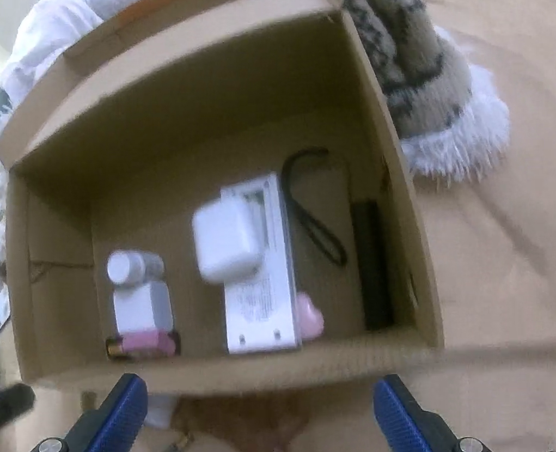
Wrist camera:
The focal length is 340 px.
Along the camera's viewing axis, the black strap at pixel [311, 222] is 23 cm out.
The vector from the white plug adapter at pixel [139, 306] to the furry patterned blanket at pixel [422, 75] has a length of 31 cm.
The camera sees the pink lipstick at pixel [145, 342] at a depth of 22 cm.
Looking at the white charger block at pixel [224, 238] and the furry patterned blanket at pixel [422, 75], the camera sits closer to the white charger block.
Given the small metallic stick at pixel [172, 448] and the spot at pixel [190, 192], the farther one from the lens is the spot at pixel [190, 192].
